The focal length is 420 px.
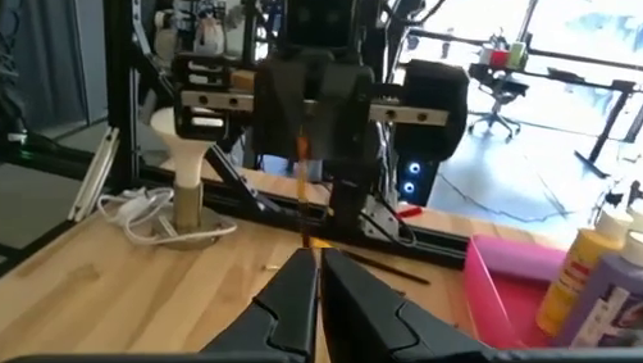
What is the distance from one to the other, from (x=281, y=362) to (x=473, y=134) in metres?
4.699

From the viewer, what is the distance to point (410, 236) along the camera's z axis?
642 mm

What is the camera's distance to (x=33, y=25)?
2.651 meters

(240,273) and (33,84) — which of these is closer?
(240,273)

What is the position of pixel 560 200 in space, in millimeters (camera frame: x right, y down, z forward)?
(1722, 143, 3155)

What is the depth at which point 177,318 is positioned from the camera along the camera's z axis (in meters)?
0.432

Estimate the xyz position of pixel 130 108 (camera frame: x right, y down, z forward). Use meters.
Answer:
(-0.285, -0.109, 0.601)

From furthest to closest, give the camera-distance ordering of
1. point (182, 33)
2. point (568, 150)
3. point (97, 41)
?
point (568, 150) > point (97, 41) > point (182, 33)

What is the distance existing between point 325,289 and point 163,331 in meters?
0.382

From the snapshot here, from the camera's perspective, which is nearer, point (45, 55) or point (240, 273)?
point (240, 273)

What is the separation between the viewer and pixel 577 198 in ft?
10.700

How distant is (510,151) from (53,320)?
424.5 centimetres

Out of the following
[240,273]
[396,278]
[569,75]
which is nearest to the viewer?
[240,273]

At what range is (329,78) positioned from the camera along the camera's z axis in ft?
0.788

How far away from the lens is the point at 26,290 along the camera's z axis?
424 mm

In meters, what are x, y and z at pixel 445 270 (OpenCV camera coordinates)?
(0.176, 0.127, 0.609)

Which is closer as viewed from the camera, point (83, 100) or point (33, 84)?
point (33, 84)

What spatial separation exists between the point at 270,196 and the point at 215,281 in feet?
0.722

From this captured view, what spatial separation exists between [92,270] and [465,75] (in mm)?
452

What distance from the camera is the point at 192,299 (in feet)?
1.520

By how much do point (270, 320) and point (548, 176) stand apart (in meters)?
4.035

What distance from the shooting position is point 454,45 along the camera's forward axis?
3964mm

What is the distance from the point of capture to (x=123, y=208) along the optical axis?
0.560 metres
